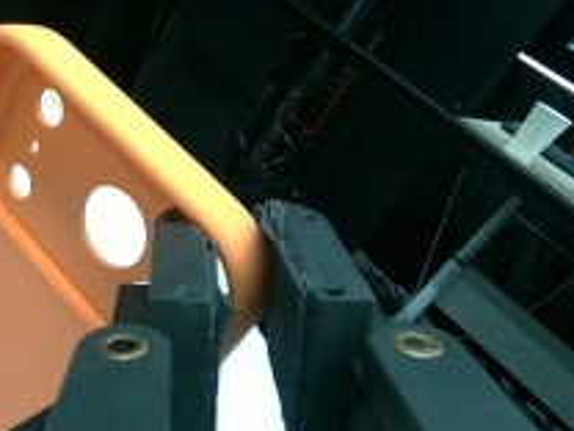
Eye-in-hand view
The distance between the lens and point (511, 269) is 1.9 m.
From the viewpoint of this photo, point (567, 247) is 1.8 m away.
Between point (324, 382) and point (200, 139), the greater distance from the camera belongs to point (200, 139).
